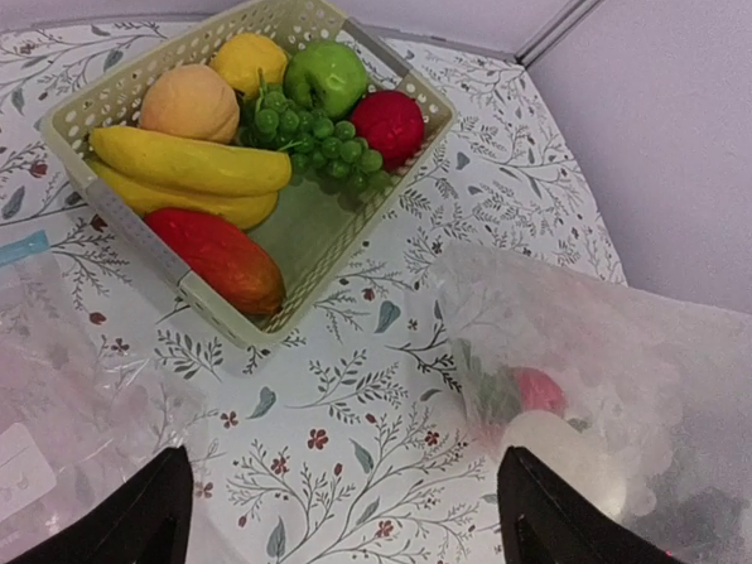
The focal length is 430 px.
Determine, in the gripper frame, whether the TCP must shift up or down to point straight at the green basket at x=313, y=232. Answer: Move down.
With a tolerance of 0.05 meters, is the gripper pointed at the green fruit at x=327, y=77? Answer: no
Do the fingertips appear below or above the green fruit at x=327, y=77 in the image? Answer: In the image, the fingertips are below the green fruit at x=327, y=77.
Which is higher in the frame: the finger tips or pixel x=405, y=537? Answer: In the frame, the finger tips appear higher than pixel x=405, y=537.
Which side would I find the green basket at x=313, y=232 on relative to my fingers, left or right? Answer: Left, judging by the image.
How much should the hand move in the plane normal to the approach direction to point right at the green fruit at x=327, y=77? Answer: Go 1.6 centimeters left and 7.5 centimeters up.
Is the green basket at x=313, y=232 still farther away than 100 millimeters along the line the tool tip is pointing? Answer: yes
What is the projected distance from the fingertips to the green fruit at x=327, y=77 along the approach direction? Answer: 32.3 centimeters or so.
